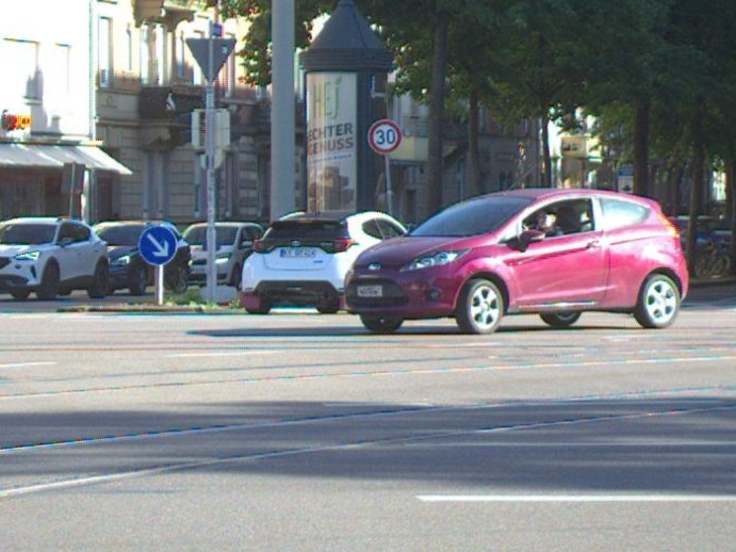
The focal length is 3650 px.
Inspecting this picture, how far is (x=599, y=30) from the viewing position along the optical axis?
2938 inches

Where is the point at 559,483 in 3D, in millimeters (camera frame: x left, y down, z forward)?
(-946, 1013, 18036)

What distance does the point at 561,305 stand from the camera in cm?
3708

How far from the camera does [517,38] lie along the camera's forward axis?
2937 inches

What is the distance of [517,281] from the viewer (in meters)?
36.7

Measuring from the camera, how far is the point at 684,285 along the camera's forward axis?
38.1m

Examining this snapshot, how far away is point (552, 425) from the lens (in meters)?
21.8

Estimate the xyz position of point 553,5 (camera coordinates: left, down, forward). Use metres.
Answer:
(-3.48, -5.03, 68.48)

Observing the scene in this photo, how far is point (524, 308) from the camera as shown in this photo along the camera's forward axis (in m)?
36.6

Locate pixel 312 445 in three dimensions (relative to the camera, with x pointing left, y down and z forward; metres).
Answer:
(0.31, 0.94, 20.35)

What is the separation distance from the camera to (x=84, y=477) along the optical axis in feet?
59.0

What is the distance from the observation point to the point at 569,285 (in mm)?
37056
